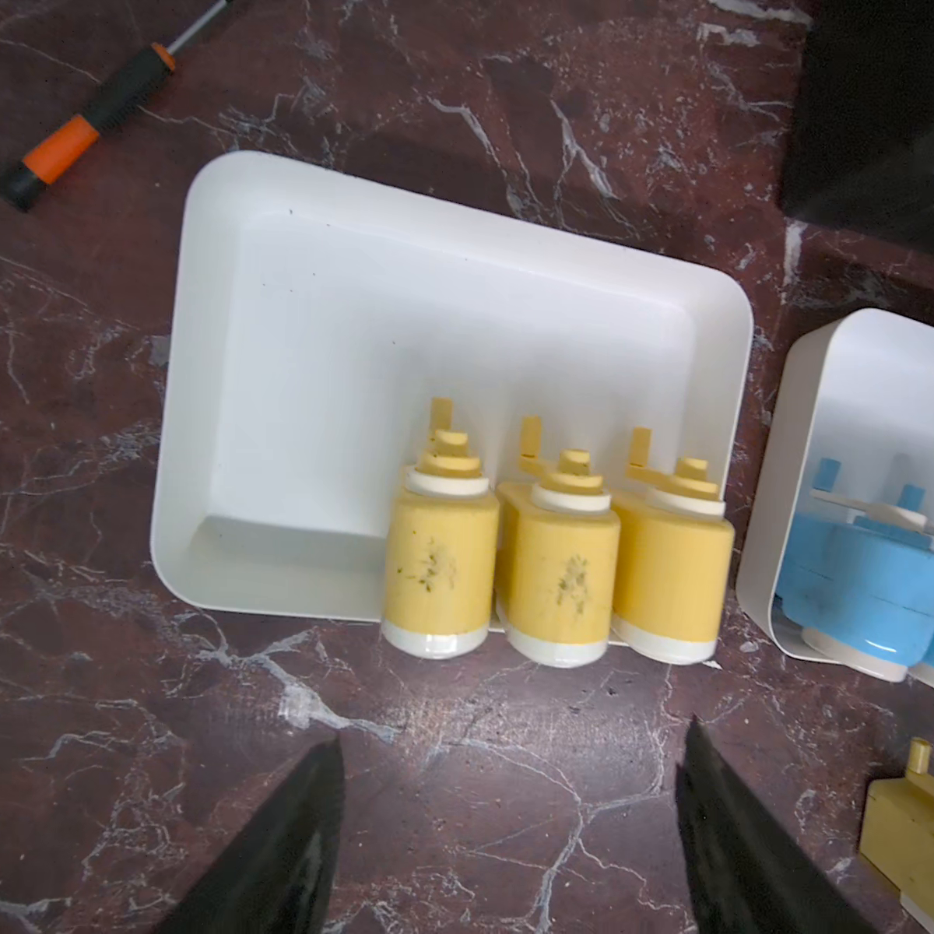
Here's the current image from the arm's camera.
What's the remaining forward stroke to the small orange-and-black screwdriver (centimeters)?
22.5
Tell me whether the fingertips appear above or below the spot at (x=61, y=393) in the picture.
below
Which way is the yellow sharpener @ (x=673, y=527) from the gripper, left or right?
right
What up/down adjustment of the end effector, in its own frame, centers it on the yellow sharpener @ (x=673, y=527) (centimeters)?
down 3.7
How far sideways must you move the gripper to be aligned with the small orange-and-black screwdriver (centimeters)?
left 16.3
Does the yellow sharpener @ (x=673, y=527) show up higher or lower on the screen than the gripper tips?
higher
